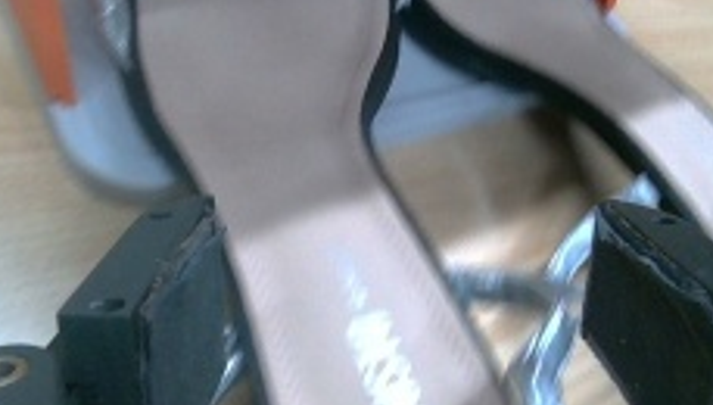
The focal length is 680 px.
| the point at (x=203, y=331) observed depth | 88 millimeters |
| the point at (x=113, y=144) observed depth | 184 millimeters |
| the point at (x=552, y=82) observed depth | 234 millimeters |
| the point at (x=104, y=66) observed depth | 194 millimeters |
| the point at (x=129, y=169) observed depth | 181 millimeters |
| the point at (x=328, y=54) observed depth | 199 millimeters |
